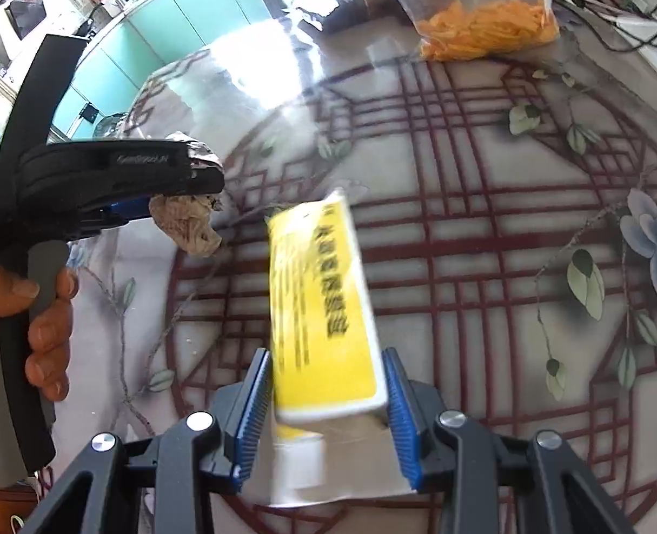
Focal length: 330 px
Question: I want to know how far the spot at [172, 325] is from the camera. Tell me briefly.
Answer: 234 millimeters from the camera.

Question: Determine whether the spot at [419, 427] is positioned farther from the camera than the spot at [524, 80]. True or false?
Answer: false

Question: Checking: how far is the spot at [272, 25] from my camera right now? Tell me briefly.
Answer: 404 millimeters.

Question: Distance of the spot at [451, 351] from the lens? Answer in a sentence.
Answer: Its depth is about 167 millimeters.

